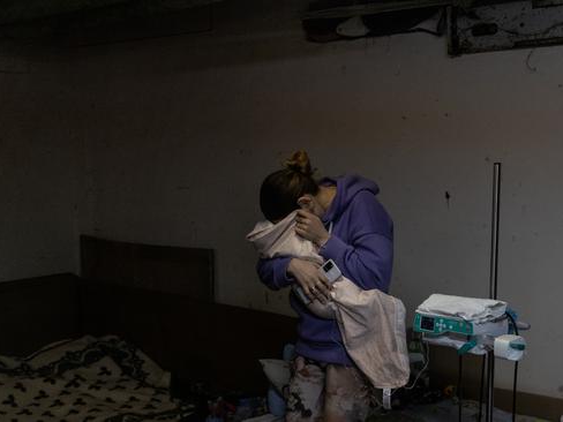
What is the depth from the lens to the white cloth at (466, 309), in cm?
166.7
